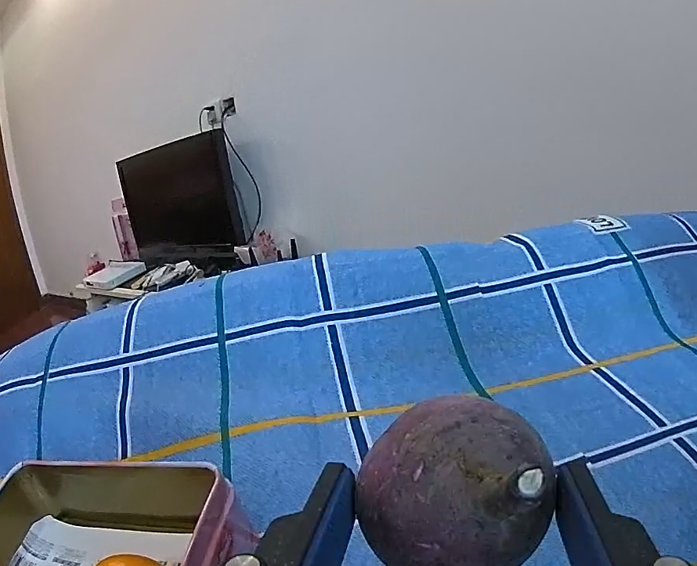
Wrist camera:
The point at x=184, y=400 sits 0.298m from the camera.
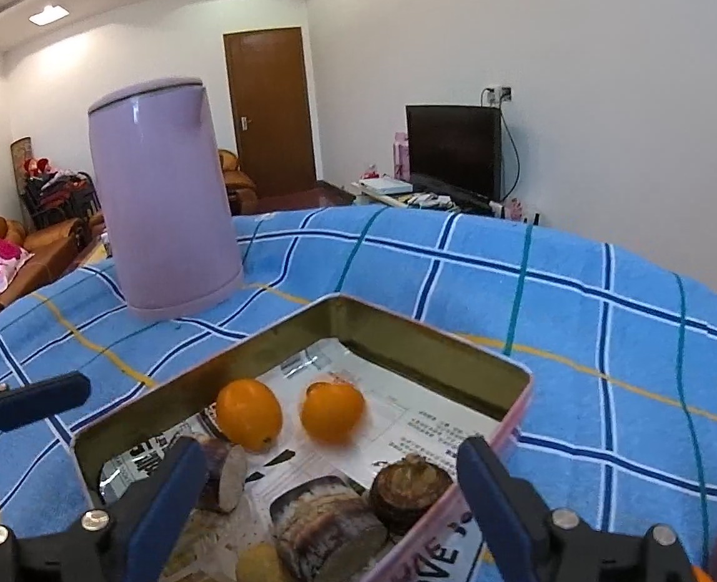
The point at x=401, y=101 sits 2.408m from the camera.
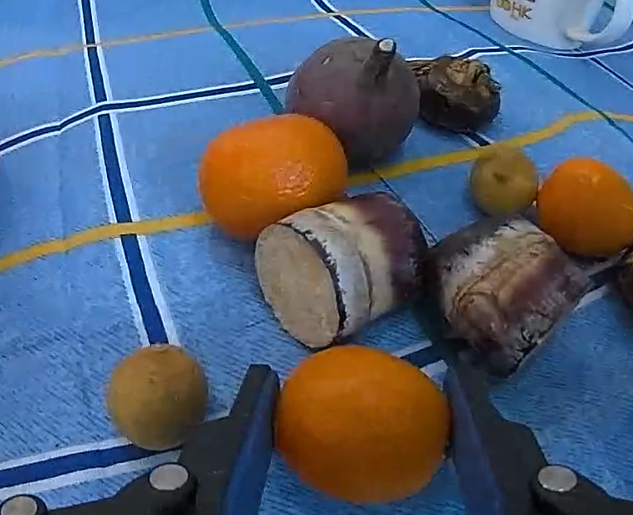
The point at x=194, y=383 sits 0.123m from the camera.
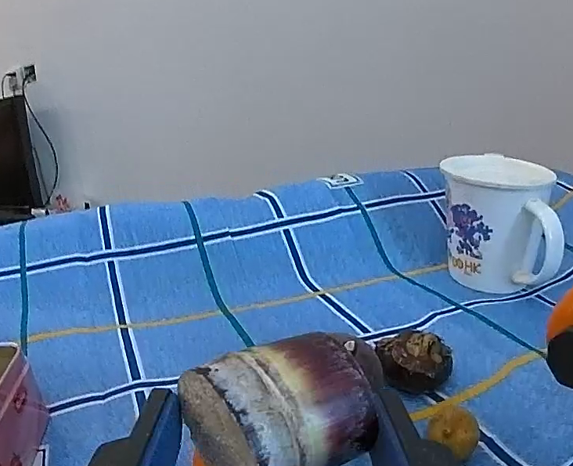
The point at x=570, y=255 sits 0.384m from the camera.
